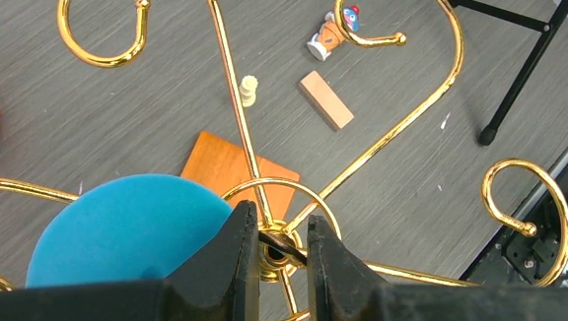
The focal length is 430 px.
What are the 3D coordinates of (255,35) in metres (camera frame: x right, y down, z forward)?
(-0.034, -0.152, 0.522)

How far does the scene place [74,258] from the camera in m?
0.142

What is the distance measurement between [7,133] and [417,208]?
47.0 centimetres

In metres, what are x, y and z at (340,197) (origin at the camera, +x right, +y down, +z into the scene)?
(0.068, 0.045, 0.510)

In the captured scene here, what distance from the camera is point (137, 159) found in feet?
1.541

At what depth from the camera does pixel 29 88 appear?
459 millimetres

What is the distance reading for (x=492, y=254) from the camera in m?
0.537

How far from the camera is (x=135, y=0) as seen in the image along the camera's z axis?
0.499 metres

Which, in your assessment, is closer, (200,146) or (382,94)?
(200,146)

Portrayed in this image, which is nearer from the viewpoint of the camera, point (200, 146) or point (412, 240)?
point (200, 146)

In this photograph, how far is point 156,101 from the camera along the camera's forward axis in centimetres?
48.4

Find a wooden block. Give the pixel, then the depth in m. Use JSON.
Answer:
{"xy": [325, 99], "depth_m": 0.512}

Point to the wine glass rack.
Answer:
(398, 129)

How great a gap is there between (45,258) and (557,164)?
2.107 feet

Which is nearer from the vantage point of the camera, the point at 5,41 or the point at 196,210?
the point at 196,210

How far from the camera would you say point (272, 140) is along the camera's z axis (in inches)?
19.87

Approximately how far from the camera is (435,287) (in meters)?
0.034

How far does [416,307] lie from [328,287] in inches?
1.76

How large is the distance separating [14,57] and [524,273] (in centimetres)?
65.3
